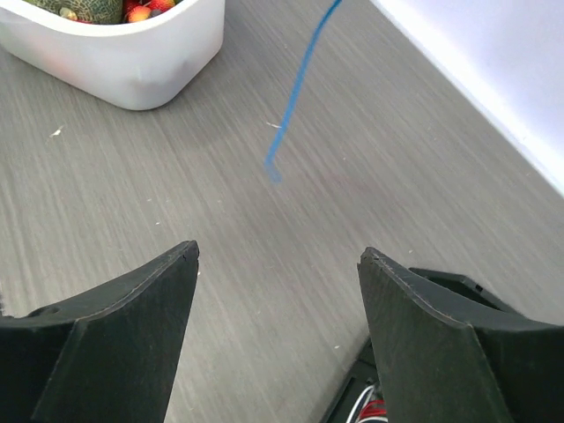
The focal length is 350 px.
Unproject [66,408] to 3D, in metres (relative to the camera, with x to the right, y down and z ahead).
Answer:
(-0.042, 0.038, 0.066)

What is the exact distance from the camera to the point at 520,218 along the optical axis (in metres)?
0.474

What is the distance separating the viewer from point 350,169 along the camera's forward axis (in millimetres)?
480

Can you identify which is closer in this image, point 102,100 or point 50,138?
point 50,138

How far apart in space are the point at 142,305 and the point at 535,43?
625mm

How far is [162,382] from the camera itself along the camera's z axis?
10.9cm

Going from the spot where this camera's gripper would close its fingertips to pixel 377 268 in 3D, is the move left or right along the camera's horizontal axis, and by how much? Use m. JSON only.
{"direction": "right", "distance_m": 0.036}

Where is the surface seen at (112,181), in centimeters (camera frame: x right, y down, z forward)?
(-21.5, -3.7, 43.2)

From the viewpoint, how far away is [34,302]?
0.357 meters

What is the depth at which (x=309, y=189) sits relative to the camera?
1.500 ft

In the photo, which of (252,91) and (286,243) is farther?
(252,91)

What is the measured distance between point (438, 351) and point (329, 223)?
364mm

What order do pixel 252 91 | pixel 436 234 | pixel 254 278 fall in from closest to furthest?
pixel 254 278, pixel 436 234, pixel 252 91

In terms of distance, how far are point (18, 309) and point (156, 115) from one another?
0.288m

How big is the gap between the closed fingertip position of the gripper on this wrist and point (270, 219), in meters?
0.282

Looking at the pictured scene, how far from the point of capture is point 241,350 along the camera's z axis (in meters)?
0.358

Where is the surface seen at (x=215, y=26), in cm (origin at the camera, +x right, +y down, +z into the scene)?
(-9.7, -26.3, 49.0)

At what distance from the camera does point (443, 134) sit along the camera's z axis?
530mm

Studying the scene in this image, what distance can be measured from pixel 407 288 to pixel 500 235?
0.443 m

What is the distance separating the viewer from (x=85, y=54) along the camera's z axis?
0.375m

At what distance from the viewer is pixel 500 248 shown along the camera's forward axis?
448mm

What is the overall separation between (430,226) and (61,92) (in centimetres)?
54.6

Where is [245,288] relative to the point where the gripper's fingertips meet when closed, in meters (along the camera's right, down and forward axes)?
(-0.040, 0.069, 0.239)

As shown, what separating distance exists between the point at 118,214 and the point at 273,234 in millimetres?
188

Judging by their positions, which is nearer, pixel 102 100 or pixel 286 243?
pixel 286 243

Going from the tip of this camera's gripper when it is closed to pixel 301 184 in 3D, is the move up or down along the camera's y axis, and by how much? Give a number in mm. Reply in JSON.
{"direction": "up", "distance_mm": 53}

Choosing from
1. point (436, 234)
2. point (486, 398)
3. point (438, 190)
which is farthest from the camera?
point (438, 190)
